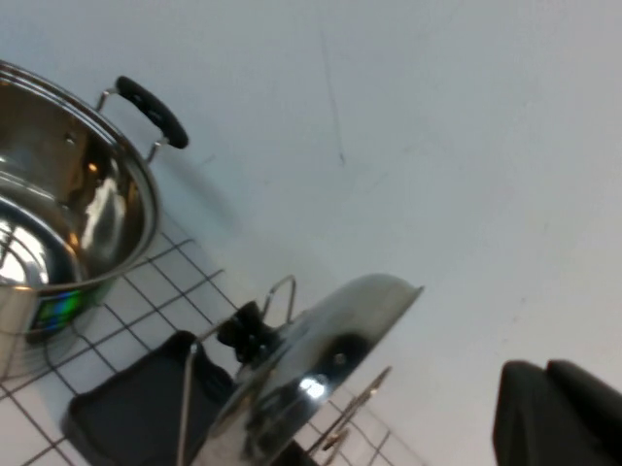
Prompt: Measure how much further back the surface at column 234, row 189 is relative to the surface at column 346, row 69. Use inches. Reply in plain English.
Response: Around 4.0 in, I think.

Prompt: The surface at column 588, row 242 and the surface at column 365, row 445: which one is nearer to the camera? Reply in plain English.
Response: I'd say the surface at column 588, row 242.

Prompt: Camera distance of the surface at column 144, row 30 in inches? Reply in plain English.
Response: 24.3 in from the camera.

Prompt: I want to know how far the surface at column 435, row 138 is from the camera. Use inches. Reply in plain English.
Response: Its depth is about 20.7 in.

